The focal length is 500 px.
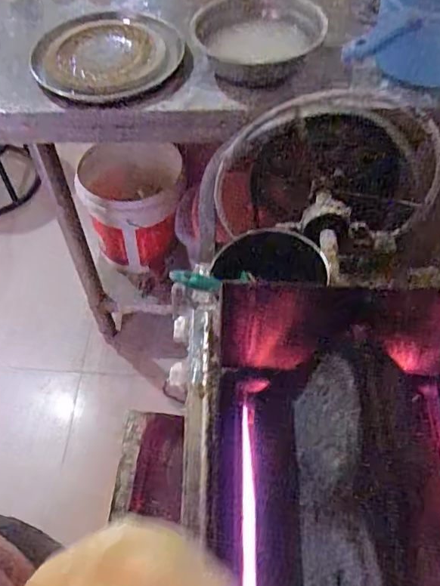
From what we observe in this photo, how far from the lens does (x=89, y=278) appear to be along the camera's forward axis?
121.0 centimetres

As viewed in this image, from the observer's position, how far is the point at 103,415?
4.312 feet

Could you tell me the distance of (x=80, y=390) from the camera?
134.4cm

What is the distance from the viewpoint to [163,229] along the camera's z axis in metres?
1.131

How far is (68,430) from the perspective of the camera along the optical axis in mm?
1294

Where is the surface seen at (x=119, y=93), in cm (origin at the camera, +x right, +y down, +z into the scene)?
(-14.4, -28.2, 72.0)

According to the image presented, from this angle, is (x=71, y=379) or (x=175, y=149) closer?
(x=175, y=149)

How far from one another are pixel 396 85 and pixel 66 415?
1.066 m

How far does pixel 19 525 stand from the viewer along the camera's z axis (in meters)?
0.856

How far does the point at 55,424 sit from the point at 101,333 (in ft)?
0.931

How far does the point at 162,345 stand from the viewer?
4.500 feet

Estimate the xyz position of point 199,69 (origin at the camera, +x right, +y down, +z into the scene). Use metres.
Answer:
(-0.035, -0.338, 0.784)

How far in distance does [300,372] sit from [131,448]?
0.264 m

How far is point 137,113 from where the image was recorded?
2.386ft

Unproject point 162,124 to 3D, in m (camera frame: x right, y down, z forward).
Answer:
(-0.091, -0.257, 0.779)

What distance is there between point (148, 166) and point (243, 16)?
487 millimetres

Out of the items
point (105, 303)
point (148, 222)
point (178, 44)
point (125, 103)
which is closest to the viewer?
point (125, 103)

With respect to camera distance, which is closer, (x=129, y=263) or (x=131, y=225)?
(x=131, y=225)

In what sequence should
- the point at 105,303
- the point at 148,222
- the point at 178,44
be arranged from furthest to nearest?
the point at 105,303, the point at 148,222, the point at 178,44

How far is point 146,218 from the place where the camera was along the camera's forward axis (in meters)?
1.128

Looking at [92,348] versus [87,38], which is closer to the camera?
[87,38]

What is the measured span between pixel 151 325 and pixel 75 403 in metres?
0.304

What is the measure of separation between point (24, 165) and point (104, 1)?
0.760 metres
